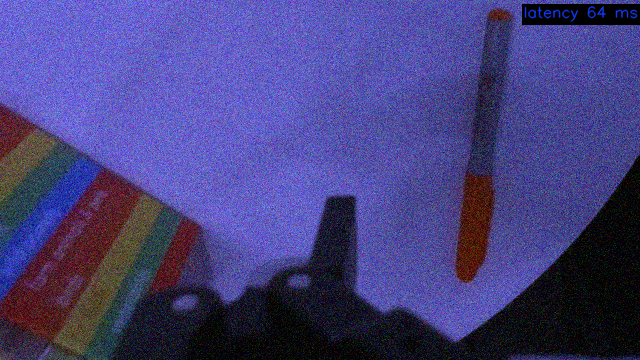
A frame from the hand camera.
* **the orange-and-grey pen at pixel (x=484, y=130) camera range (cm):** 28
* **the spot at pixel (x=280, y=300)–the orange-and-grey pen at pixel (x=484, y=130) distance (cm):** 19
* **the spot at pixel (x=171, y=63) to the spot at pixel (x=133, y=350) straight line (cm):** 19
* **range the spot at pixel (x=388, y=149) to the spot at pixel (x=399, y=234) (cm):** 5
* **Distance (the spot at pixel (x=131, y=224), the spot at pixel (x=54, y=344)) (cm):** 7
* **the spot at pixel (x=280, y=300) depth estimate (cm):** 11
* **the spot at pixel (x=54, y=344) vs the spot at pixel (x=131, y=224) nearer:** spot at pixel (x=54, y=344)
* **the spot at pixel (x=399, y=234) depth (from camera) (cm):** 31
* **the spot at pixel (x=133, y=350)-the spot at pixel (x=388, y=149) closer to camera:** spot at pixel (x=133, y=350)
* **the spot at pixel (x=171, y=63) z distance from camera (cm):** 28
